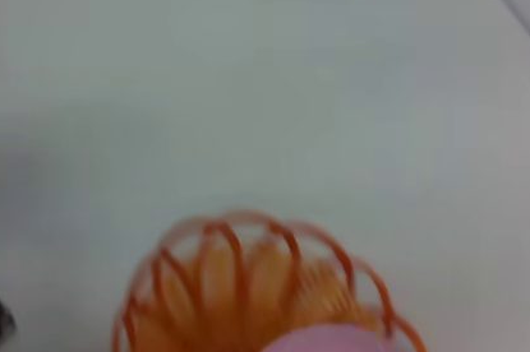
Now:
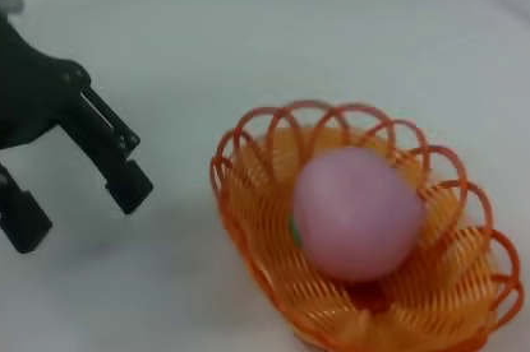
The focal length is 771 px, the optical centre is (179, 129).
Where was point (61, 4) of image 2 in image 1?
out of view
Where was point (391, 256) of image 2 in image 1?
out of view
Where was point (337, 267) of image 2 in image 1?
out of view
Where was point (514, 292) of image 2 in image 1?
out of view
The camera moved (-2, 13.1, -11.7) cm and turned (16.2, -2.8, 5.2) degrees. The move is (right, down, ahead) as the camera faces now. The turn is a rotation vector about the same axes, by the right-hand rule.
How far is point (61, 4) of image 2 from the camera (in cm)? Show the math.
In image 1: out of view, so can't triangulate
Estimated depth ≈ 65.1 cm
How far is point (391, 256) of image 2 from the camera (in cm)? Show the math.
In image 1: out of view, so can't triangulate
Estimated depth ≈ 36.2 cm
